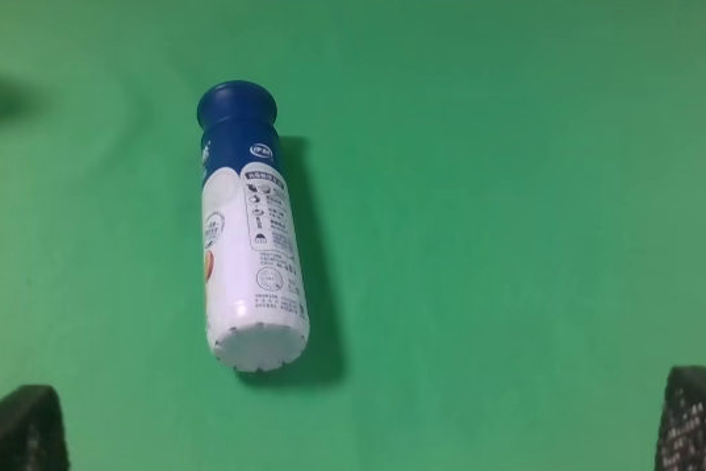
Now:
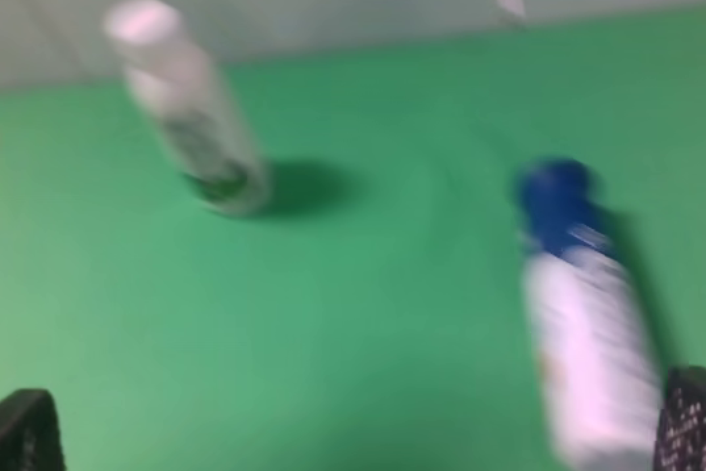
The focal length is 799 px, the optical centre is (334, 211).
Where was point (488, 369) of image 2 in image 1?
[159, 276]
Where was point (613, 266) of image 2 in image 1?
[278, 176]
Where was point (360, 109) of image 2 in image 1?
[47, 26]
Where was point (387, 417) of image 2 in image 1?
[49, 325]
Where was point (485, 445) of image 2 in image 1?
[149, 345]
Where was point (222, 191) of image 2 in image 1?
out of view
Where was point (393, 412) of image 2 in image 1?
[56, 320]
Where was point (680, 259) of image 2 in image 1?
[341, 180]
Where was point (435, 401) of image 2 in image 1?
[102, 308]
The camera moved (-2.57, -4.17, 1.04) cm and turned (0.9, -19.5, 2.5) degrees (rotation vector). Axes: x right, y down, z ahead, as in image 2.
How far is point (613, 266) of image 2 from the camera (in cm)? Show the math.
Match in image 1: (278, 176)
Lens distortion: small
Without the rotation = (278, 176) rotated by (-0.9, 19.5, -2.5) degrees = (554, 184)
Parallax in y = 184 − 266 = -82 px
Pixels from centre = 184 − 211 = -27 px
Depth = (focal length × move down − pixels from centre × move ahead) ÷ parallax = (799 × (-4.17) − (-27) × 1.04) ÷ (-82) = (-3331.83 − (-28.08)) ÷ (-82) = -3303.75 ÷ (-82) = 40.3 cm
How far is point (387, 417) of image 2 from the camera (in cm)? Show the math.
Match in image 1: (49, 325)
Lens distortion: small
Without the rotation = (49, 325) rotated by (-0.9, 19.5, -2.5) degrees = (337, 337)
Parallax in y = 337 − 417 = -80 px
Pixels from centre = 337 − 211 = 126 px
Depth = (focal length × move down − pixels from centre × move ahead) ÷ parallax = (799 × (-4.17) − 126 × 1.04) ÷ (-80) = (-3331.83 − 131.04) ÷ (-80) = -3462.87 ÷ (-80) = 43.3 cm
